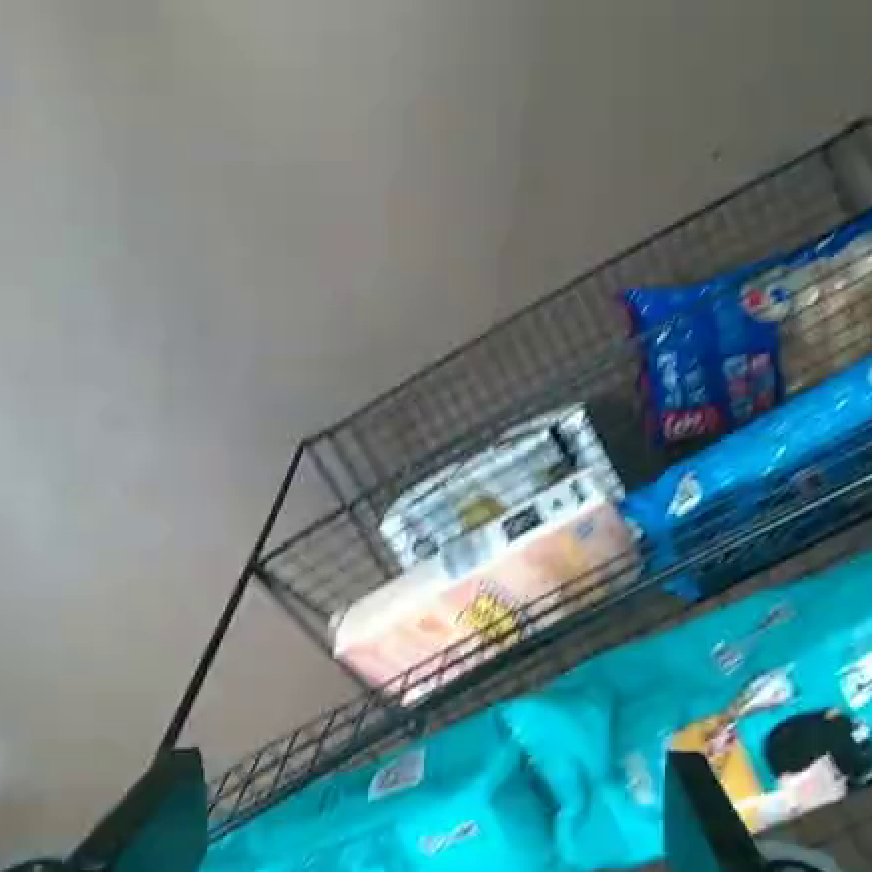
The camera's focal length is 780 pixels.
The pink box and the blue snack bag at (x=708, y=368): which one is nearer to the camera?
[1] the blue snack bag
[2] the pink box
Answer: [2]
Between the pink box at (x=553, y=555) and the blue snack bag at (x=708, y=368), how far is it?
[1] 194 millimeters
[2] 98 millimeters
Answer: [1]
